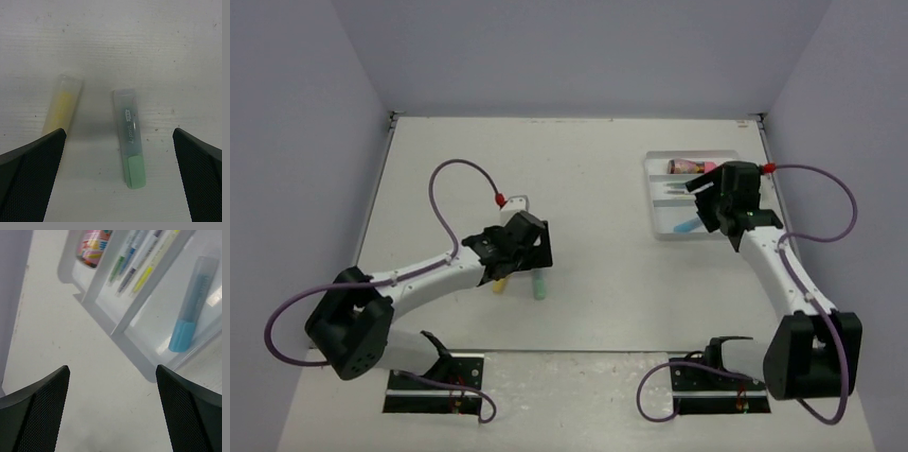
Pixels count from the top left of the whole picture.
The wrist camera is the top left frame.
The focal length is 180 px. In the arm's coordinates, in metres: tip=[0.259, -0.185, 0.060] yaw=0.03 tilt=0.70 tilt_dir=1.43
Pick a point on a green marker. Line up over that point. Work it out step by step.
Green marker: pixel (130, 138)
Going straight down, the gripper lands at: (112, 127)
Offset right in the image ≈ 0.020 m
Offset up in the image ≈ -0.013 m
Image right, in the arm's axes = (cos(yaw), sin(yaw)) = (cos(0.03), sin(0.03)) = (1.000, 0.030)
Image up, in the arm's axes = (-sin(yaw), cos(yaw)) = (-0.030, 1.000)
Move = offset right × image right + offset up × image up = 0.020 × (1.000, 0.030) + (-0.013) × (-0.030, 1.000) = (0.020, -0.012) m
Goal = tip + move = (0.259, -0.185) + (0.020, -0.012) = (0.279, -0.197) m
Distance to move = √(0.020² + (-0.012)²) = 0.023 m
Already lined up (within 0.02 m)? 0.023 ≥ 0.02, so no
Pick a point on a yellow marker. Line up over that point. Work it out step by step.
Yellow marker: pixel (63, 106)
Going straight down, the gripper lands at: (112, 127)
Offset right in the image ≈ -0.049 m
Offset up in the image ≈ 0.024 m
Image right, in the arm's axes = (cos(yaw), sin(yaw)) = (cos(0.03), sin(0.03)) = (1.000, 0.030)
Image up, in the arm's axes = (-sin(yaw), cos(yaw)) = (-0.030, 1.000)
Move = offset right × image right + offset up × image up = -0.049 × (1.000, 0.030) + 0.024 × (-0.030, 1.000) = (-0.050, 0.023) m
Goal = tip + move = (0.259, -0.185) + (-0.050, 0.023) = (0.209, -0.162) m
Distance to move = √((-0.050)² + 0.023²) = 0.055 m
Already lined up (within 0.02 m)? 0.055 ≥ 0.02, so no
